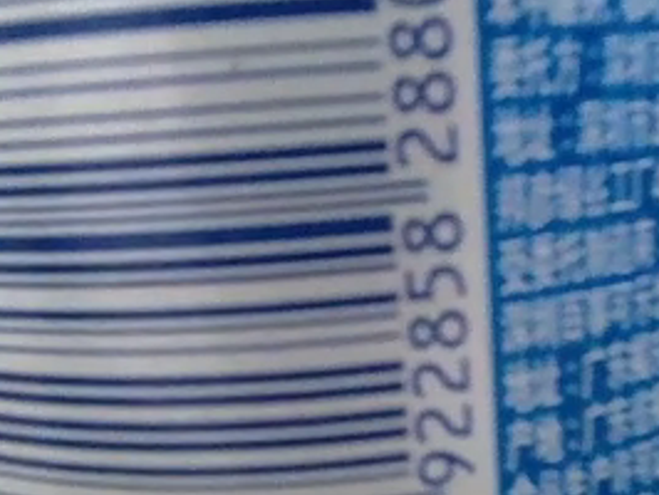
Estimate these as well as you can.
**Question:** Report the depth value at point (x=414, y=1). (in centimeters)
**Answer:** Somewhere near 4.6 cm.

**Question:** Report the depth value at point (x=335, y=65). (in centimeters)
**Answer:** The depth is 4.6 cm.

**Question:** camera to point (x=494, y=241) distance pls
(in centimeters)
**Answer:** Somewhere near 4.8 cm.

